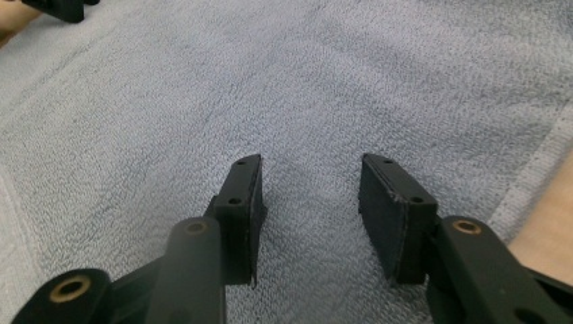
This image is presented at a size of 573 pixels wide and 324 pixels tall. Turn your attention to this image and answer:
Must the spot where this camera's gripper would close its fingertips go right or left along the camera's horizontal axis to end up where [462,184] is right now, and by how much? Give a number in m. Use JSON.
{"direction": "right", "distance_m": 0.049}

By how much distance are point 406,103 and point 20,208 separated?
19.7 centimetres

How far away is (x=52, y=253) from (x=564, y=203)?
194 millimetres

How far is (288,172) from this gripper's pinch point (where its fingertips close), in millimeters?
9

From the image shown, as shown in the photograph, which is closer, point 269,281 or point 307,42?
point 269,281

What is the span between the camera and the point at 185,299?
0.05 meters

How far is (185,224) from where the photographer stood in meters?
0.07

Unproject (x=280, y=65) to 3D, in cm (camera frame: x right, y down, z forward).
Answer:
(-0.3, -5.4, 16.5)

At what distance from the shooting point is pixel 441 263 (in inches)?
2.55

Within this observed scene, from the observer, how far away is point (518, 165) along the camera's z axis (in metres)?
0.09

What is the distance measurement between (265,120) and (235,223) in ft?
0.25

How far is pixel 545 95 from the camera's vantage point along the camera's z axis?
4.00 inches

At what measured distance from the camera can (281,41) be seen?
17.5cm

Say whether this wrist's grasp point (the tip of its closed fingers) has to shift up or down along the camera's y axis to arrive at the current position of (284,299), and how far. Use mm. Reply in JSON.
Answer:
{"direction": "down", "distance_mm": 36}

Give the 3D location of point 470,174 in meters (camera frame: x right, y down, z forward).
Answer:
(0.061, 0.004, 0.096)

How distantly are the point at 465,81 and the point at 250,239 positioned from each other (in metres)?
0.11

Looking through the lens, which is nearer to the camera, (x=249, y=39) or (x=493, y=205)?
(x=493, y=205)

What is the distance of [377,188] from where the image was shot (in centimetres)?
8.2

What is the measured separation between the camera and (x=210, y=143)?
0.466ft

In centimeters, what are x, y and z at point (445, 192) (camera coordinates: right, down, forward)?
(5.2, 1.0, 9.5)

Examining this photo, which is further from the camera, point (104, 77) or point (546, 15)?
point (104, 77)

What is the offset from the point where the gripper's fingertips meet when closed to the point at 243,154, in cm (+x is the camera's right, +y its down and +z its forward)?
(-2.7, -1.0, 1.6)

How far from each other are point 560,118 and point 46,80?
0.933ft

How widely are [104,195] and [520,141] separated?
0.17 m

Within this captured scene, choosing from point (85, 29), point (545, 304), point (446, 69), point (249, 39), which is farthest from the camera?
point (85, 29)

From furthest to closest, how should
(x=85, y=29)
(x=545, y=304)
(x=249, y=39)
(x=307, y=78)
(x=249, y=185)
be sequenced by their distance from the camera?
(x=85, y=29)
(x=249, y=39)
(x=307, y=78)
(x=249, y=185)
(x=545, y=304)

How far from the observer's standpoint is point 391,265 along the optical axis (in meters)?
0.07
